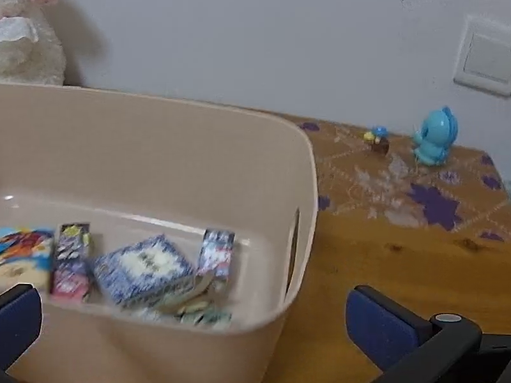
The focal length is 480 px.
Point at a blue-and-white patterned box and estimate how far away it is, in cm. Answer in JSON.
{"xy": [140, 274], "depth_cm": 33.8}
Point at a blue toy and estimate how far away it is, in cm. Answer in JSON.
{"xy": [439, 130], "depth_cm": 50.1}
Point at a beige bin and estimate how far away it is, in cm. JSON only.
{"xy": [137, 167], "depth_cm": 39.2}
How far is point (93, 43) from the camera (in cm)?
62.0
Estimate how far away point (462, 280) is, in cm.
37.3
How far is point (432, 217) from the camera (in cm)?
44.7
